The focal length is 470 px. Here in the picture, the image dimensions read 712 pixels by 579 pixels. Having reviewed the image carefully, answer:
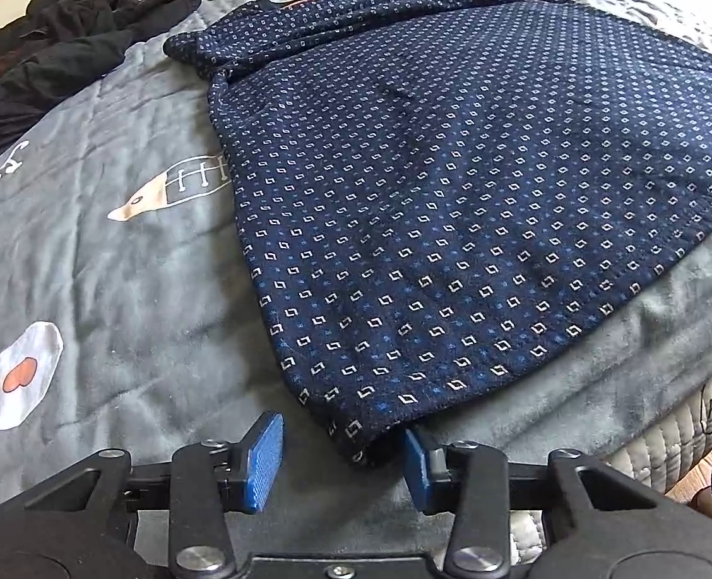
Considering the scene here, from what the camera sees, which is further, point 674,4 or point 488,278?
point 674,4

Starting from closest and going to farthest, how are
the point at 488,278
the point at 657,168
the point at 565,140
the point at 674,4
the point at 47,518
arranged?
the point at 47,518 < the point at 488,278 < the point at 657,168 < the point at 565,140 < the point at 674,4

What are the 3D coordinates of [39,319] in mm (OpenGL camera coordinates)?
(-186, -16, -232)

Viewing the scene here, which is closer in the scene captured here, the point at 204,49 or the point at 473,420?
the point at 473,420

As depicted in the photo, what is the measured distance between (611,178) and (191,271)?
0.224 m

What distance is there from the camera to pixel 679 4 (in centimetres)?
42.9

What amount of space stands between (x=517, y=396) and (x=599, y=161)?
151mm

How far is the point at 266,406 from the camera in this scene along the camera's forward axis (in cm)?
17.0

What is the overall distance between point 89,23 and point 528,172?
0.766 m

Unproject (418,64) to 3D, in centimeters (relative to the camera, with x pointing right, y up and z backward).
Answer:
(5.0, 17.7, -34.0)

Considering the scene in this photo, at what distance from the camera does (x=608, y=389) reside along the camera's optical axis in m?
0.157

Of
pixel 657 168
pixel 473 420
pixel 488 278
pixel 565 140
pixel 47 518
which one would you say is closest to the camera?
pixel 47 518

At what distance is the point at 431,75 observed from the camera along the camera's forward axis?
12.61 inches

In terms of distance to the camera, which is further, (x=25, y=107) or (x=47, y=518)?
(x=25, y=107)

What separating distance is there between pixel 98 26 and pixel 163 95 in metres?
0.390

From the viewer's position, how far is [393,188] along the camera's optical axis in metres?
0.239

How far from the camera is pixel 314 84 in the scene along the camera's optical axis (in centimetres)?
35.6

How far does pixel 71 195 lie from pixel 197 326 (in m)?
0.223

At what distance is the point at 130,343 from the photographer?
0.205 meters

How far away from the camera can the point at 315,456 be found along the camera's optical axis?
6.05 inches

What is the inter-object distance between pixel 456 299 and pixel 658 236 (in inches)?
4.13

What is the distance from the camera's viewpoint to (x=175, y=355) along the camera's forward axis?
0.194 metres

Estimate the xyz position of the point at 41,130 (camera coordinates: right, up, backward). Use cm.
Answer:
(-38.7, 20.3, -46.8)
